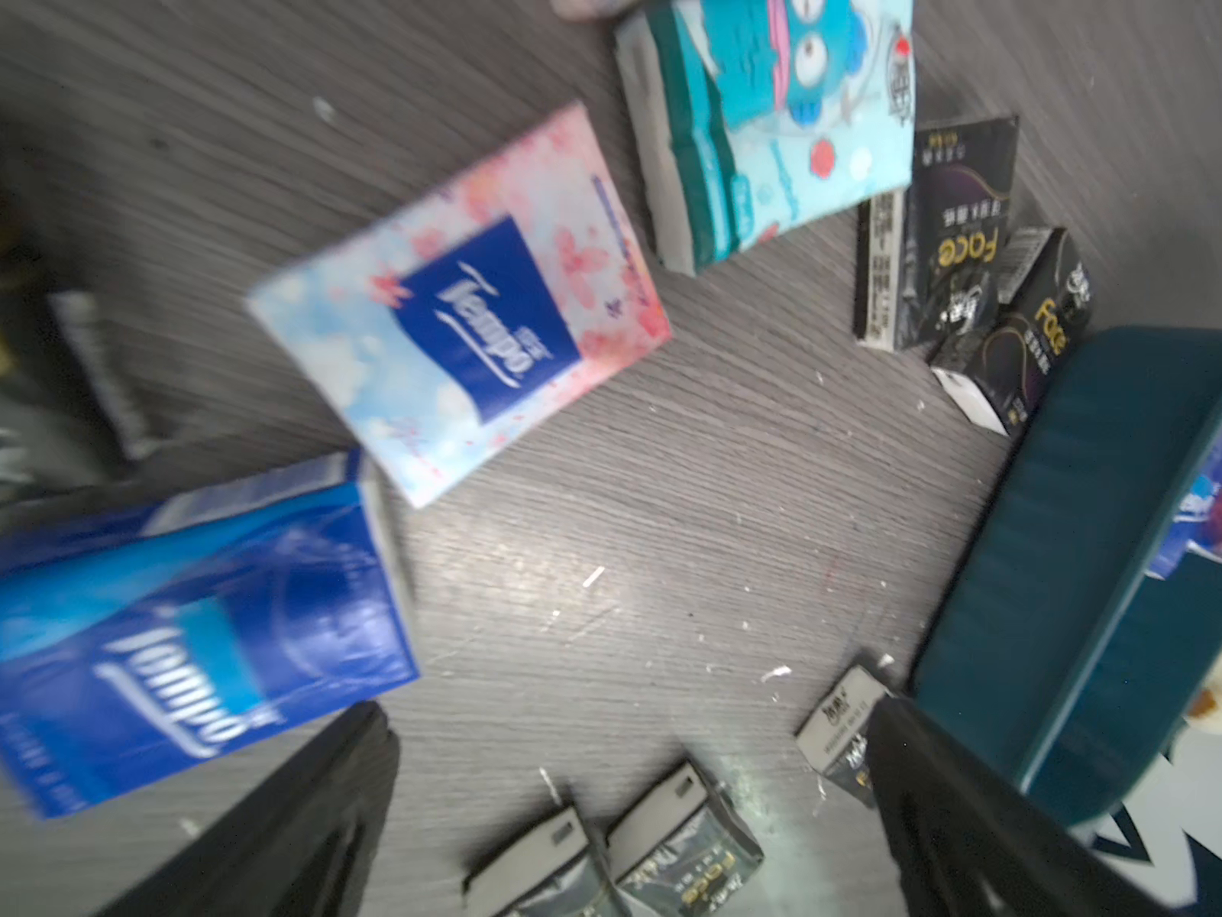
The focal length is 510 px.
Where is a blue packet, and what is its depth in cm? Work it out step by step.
Pixel: (142, 638)
Edge pixels: (126, 511), (220, 754)
Size in pixels = √((220 - 126)² + (754 - 511)²) = 261 px
True size ≈ 5.3 cm
Distance from the camera = focal length · true size / size in pixels = 510 · 5.3 / 261 = 10.4 cm
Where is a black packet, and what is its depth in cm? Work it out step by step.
Pixel: (931, 231)
Edge pixels: (858, 222), (1002, 239)
Size in pixels = √((1002 - 858)² + (239 - 222)²) = 145 px
True size ≈ 4.8 cm
Distance from the camera = focal length · true size / size in pixels = 510 · 4.8 / 145 = 16.9 cm
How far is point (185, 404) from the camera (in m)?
0.113
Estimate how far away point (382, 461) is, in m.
0.109
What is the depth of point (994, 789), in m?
0.062
